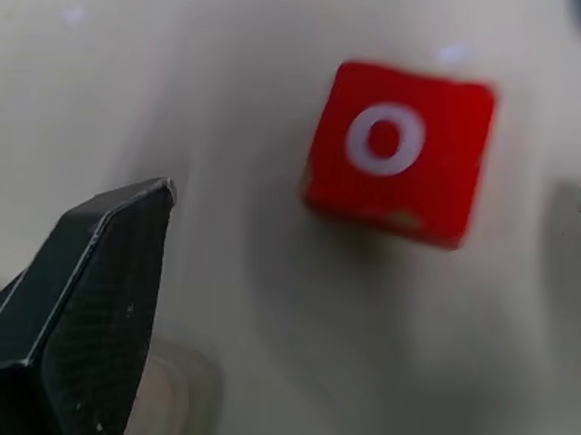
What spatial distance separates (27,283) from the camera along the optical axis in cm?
6.7

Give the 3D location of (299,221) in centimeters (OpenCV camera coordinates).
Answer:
(0.2, 0.1, 10.8)

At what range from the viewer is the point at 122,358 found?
0.078 meters

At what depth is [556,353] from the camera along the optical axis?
0.096 meters

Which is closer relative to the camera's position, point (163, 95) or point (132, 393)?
point (132, 393)

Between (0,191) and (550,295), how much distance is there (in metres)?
0.108

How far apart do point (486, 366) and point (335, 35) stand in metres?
0.069

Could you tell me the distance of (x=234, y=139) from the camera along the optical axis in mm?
114

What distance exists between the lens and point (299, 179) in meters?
0.110

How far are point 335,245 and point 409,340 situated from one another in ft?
0.067

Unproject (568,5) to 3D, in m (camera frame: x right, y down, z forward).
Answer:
(0.055, -0.042, 0.112)

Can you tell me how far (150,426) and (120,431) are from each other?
21 mm

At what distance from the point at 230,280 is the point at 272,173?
0.022 meters

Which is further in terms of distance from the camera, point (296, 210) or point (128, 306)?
point (296, 210)

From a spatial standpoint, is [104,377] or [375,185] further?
[375,185]

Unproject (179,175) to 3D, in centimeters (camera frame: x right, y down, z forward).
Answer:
(-2.2, -0.9, 11.5)

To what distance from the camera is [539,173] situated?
104mm

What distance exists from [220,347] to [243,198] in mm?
27

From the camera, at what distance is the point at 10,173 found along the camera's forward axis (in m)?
0.120

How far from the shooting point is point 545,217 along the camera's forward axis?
4.02 inches

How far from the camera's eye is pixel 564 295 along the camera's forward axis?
9.8 centimetres
